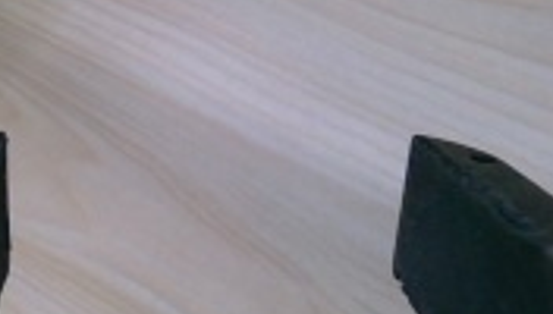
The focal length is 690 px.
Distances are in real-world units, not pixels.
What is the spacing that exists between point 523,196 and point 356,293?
0.423 ft

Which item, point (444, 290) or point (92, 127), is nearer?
point (444, 290)

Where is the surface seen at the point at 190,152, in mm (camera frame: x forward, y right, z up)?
(235, -30, 2)

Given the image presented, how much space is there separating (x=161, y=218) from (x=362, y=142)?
7.0cm

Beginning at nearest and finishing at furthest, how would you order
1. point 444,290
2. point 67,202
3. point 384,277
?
point 444,290, point 384,277, point 67,202

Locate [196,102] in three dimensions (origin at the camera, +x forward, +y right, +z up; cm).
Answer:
(24.1, -2.9, 2.0)

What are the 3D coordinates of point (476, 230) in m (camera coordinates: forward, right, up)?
(0.089, 0.023, -0.009)

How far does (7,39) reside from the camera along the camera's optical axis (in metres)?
0.264

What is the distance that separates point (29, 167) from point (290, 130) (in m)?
0.096

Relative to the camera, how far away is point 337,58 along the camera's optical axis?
9.46 inches

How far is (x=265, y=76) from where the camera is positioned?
241 millimetres

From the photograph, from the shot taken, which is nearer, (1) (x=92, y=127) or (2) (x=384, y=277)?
(2) (x=384, y=277)

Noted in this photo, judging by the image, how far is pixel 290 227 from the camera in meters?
0.221

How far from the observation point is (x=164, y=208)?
0.751ft

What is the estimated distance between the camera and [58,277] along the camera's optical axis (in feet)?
0.739

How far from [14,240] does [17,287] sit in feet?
0.056

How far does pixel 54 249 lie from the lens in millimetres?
229

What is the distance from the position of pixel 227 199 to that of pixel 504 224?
0.150 metres

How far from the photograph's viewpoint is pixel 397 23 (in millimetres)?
241

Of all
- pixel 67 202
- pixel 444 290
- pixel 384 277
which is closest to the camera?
pixel 444 290

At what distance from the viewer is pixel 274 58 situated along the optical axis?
0.799 feet

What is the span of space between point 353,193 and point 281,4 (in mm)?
75
